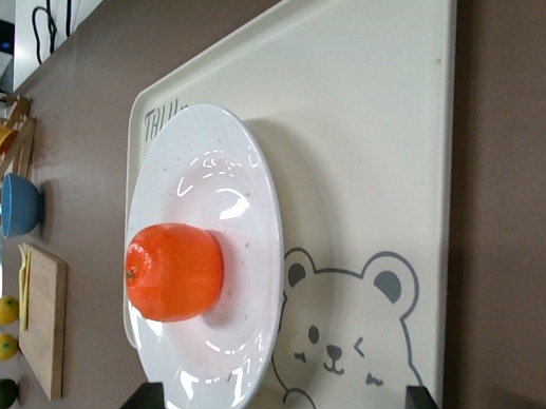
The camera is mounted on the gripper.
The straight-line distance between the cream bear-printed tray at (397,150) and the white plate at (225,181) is 14.9 cm.
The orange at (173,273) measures 6.6 cm across.
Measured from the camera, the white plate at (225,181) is 30.7 cm away.
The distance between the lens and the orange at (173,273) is 27.6 cm.
